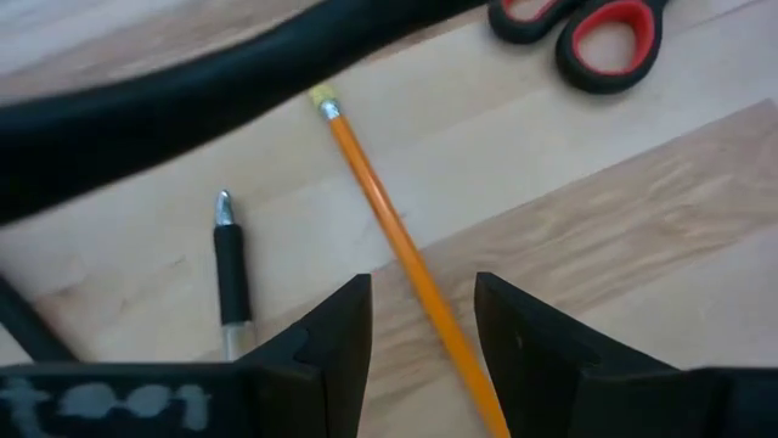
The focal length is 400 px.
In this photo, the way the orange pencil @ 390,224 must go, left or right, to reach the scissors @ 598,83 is right.
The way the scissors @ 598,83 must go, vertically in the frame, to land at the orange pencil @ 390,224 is down.
